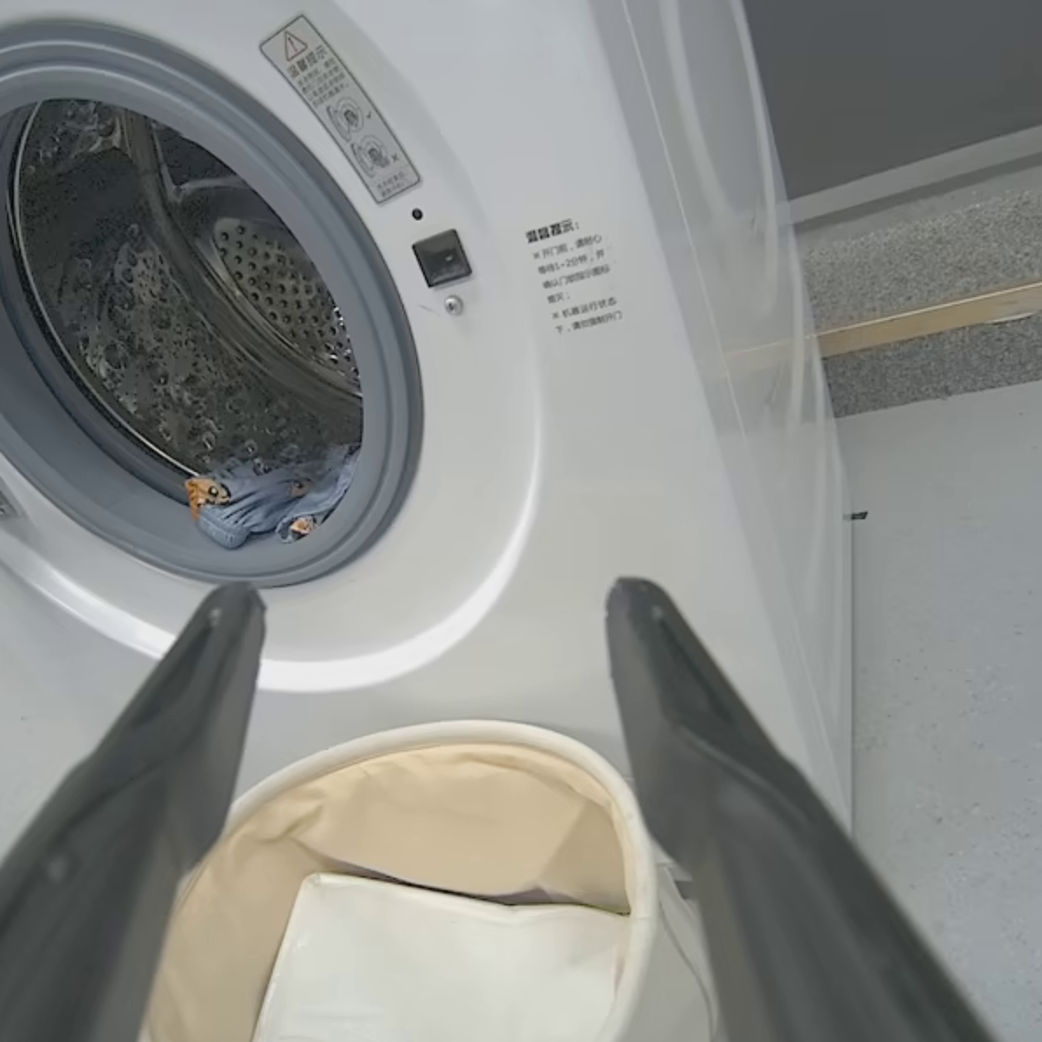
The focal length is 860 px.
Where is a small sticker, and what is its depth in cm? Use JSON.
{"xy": [296, 49], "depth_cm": 36.9}
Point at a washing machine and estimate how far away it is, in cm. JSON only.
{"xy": [111, 163], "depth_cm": 76.3}
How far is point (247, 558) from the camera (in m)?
0.59
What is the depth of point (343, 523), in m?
0.53
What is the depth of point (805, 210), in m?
1.19
